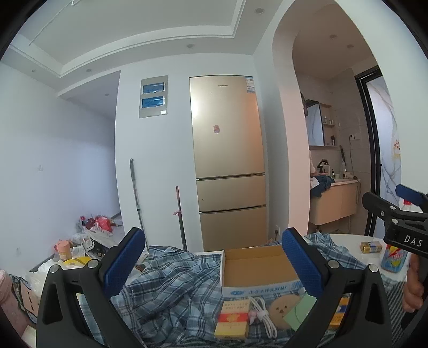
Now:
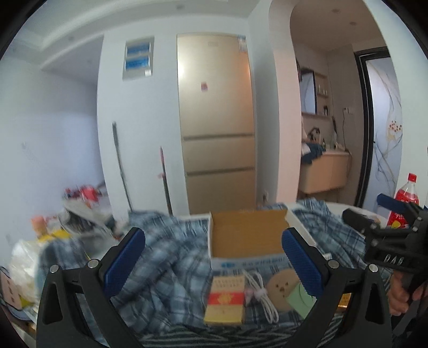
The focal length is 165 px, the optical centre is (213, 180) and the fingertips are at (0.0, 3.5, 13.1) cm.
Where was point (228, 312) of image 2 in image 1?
[234, 328]
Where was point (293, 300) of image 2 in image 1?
[290, 319]
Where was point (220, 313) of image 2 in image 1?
[227, 328]
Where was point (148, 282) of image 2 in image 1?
[167, 305]
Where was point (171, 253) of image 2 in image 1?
[187, 282]
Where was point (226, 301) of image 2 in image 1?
[233, 319]
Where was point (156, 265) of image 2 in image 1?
[174, 291]
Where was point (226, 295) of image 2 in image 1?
[234, 315]
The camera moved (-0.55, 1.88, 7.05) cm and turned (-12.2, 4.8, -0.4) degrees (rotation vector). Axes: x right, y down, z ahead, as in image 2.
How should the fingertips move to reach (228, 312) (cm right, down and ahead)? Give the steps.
Same point in image 1: (234, 328)
Lens distortion: too large to triangulate
Depth by eye ≈ 17.8 cm
Right of the camera ≈ 2.0 cm
Down from the camera ≈ 18.8 cm
Offset = (right, down, depth) - fingertips = (2.0, 18.8, 17.8) - (0.0, 3.5, 13.1) = (2.0, 15.3, 4.7) cm
Between the fingers? no
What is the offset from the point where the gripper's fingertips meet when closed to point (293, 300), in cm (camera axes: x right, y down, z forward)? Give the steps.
Same point in image 1: (290, 319)
Lens distortion: too large to triangulate
Depth by eye ≈ 18.2 cm
Right of the camera ≈ 12.3 cm
Down from the camera ≈ 18.5 cm
Offset = (right, down, depth) - fingertips = (12.3, 18.5, 18.2) - (0.0, 3.5, 13.1) = (12.3, 15.0, 5.1) cm
Between the fingers? no
